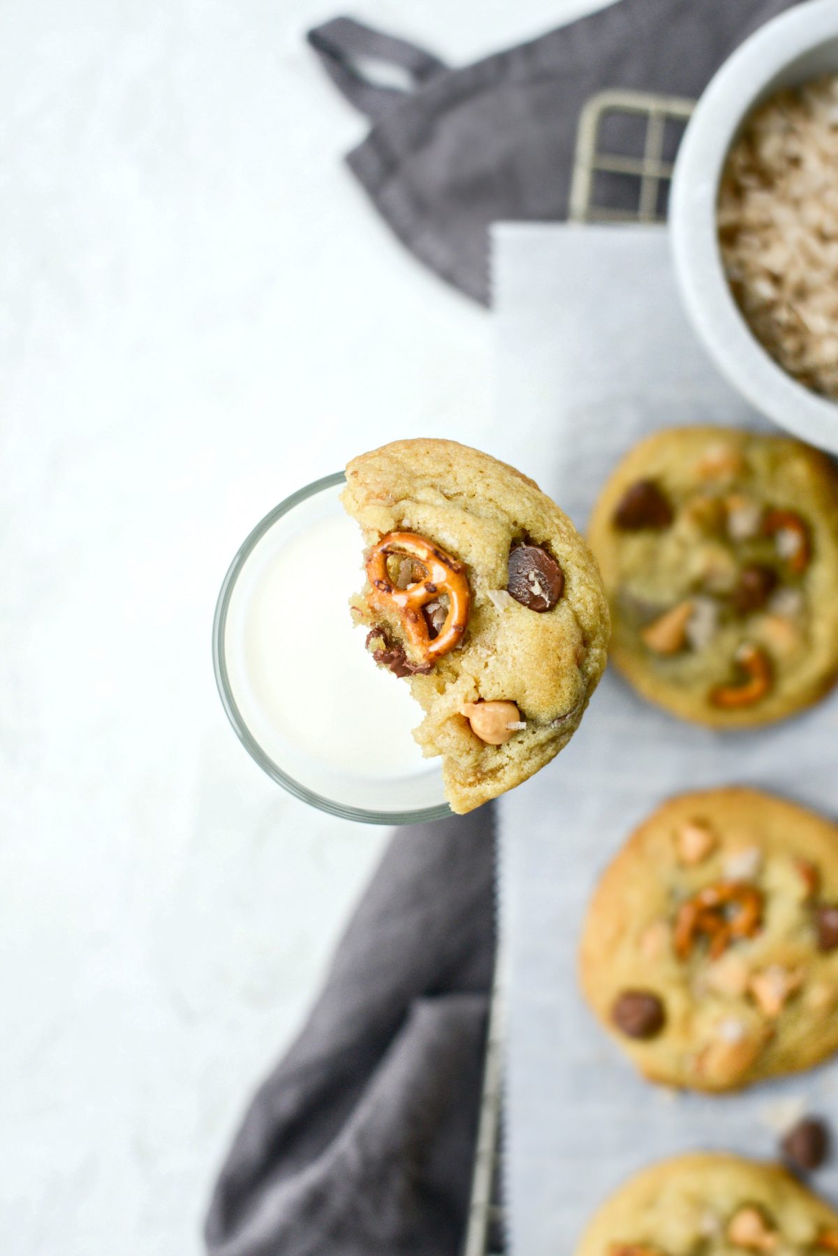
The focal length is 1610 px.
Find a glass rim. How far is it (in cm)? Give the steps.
Pixel: (232, 705)
Edges: (243, 541), (341, 818)
Span in the image = sqrt((341 - 243)^2 + (818 - 541)^2) = 294 px
Actual span: about 6.7 cm
Distance from the camera = focal length * actual span / span in the image = 1610 * 6.7 / 294 = 36.7 cm
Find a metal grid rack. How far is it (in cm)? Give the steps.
Pixel: (630, 165)
Edges: (597, 221), (653, 96)
Span in the image = sqrt((653 - 597)^2 + (221 - 96)^2) = 137 px
Actual span: about 4.1 cm
Distance from the camera = focal length * actual span / span in the image = 1610 * 4.1 / 137 = 48.2 cm
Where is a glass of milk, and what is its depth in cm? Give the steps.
Pixel: (318, 671)
Edges: (265, 517), (371, 821)
Span in the image = sqrt((371 - 265)^2 + (821 - 517)^2) = 322 px
Actual span: about 7.5 cm
Distance from the camera = focal length * actual span / span in the image = 1610 * 7.5 / 322 = 37.5 cm
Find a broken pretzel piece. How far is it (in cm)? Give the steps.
Pixel: (422, 592)
Edges: (390, 533), (452, 648)
Span in the image = sqrt((452 - 390)^2 + (648 - 533)^2) = 131 px
Actual span: about 2.6 cm
Distance from the camera = focal length * actual span / span in the image = 1610 * 2.6 / 131 = 32.0 cm
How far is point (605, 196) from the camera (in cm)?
49.0
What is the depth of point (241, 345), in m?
0.494
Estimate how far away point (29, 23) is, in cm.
49.7
